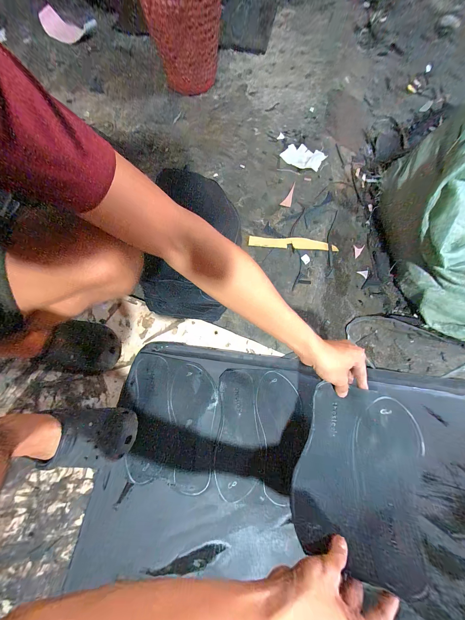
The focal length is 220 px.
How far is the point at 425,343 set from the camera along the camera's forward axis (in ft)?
1.78

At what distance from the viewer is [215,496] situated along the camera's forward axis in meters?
0.43

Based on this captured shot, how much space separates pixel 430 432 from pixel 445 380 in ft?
0.40

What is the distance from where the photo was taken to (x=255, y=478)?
17.18 inches

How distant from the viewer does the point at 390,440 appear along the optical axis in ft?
1.26

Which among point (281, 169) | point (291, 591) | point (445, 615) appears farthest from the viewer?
point (281, 169)

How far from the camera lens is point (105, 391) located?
497mm

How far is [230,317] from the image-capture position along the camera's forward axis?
1.790 ft

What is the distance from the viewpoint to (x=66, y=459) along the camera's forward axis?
1.396 ft

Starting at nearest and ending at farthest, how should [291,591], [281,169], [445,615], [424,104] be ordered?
[291,591] < [445,615] < [281,169] < [424,104]

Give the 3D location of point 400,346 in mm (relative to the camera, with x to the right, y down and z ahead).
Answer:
(415, 90, 536)

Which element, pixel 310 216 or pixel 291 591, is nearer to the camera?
pixel 291 591

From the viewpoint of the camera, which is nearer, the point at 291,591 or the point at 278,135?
the point at 291,591

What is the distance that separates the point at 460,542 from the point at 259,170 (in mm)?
999

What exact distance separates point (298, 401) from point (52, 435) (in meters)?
0.49

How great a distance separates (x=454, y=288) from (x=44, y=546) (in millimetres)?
1021

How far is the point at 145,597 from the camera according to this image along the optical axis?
22.2cm

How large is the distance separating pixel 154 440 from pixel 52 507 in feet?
0.77

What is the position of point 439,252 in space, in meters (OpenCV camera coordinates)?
(0.423, -0.119, 0.443)

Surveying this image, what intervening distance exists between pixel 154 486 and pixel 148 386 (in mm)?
191

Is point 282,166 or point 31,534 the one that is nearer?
point 31,534

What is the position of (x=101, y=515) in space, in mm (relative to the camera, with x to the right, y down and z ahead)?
(-258, 403, 426)

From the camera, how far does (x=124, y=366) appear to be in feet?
1.67
